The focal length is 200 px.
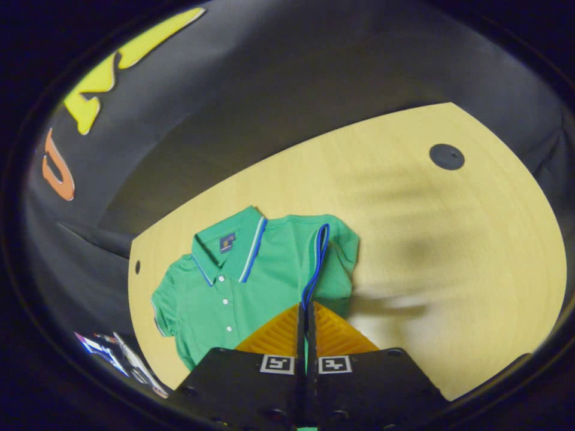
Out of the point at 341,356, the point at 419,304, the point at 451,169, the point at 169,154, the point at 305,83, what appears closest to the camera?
the point at 341,356

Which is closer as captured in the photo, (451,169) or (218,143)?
(451,169)

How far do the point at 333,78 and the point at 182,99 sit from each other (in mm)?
220

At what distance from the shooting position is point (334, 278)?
18.1cm

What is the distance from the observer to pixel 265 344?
79 millimetres

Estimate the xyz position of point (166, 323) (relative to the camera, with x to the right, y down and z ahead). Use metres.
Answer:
(-0.280, 0.265, 0.296)

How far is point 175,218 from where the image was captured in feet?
1.45

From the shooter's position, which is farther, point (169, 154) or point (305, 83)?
point (169, 154)

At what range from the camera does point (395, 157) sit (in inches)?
9.24

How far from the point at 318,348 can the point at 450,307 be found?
162mm

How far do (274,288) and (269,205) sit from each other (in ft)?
0.48

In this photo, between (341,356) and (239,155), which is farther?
(239,155)

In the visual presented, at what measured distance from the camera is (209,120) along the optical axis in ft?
0.82

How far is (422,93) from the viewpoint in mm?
212

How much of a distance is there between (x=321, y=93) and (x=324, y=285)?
0.974 feet

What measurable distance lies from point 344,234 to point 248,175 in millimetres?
238

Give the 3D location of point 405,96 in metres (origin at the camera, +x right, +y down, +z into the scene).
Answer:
(0.201, -0.248, 0.231)

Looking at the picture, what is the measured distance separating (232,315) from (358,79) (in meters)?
0.44

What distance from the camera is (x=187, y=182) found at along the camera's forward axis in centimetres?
37.8

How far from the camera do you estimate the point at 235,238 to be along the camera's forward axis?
296 millimetres

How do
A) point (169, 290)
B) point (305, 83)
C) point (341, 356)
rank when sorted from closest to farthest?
1. point (341, 356)
2. point (305, 83)
3. point (169, 290)

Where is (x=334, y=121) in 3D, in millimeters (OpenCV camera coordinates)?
(78, -191, 295)

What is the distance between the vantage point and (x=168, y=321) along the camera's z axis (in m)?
0.30
